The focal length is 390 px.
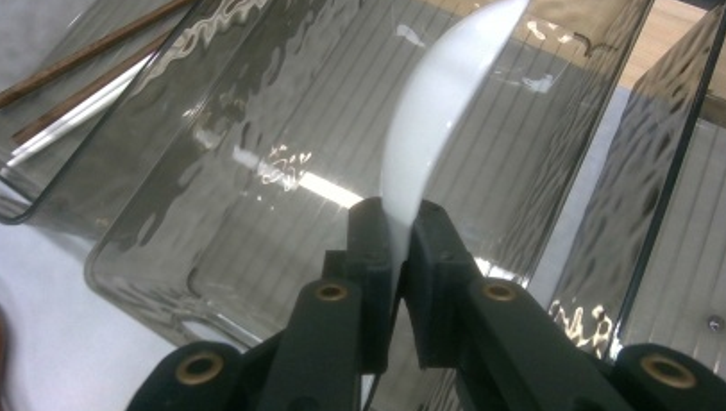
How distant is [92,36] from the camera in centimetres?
27.4

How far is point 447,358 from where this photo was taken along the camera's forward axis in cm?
7.9

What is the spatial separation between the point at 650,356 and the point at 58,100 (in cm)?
33.4

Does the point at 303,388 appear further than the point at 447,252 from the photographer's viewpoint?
No

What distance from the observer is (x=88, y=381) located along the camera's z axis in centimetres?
21.4

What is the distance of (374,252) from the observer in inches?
3.22

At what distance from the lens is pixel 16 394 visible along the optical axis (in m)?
0.215

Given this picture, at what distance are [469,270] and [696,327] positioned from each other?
0.200 meters

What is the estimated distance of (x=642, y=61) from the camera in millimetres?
236

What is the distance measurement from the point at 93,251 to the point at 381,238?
5.11 inches

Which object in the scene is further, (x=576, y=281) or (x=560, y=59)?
(x=560, y=59)

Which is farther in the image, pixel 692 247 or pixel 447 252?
pixel 692 247

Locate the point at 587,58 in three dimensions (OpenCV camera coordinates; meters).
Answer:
(0.141, -0.093, 0.243)

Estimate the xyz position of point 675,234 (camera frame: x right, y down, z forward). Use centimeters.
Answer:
(16.9, 1.6, 21.2)

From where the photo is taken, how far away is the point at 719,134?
0.738 feet

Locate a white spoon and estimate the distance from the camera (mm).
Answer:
[437, 113], 88 mm

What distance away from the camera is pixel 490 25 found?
8.9 centimetres

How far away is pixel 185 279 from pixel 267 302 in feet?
0.166
